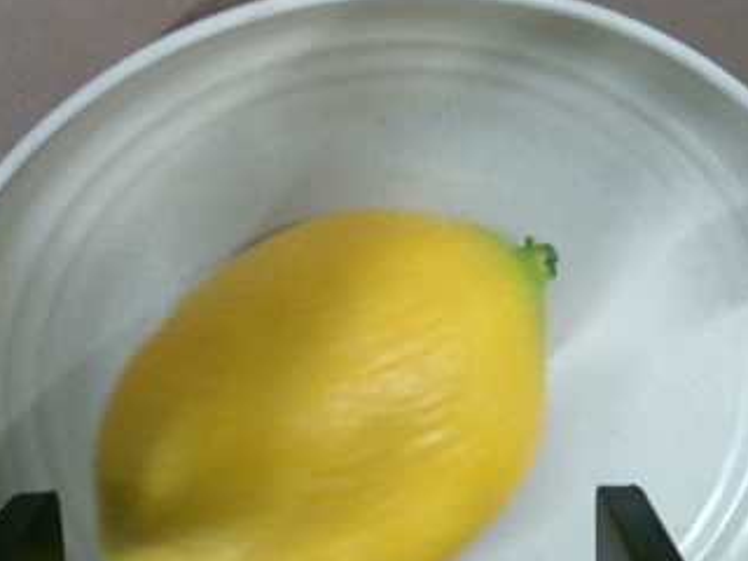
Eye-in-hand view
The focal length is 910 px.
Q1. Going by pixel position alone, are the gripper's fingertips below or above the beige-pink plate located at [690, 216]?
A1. below

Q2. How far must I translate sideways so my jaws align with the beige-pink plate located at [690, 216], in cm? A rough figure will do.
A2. 7 right

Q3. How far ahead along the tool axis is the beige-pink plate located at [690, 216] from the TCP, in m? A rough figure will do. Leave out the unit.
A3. 0.03

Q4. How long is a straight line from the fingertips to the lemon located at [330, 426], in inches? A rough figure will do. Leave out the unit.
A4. 1

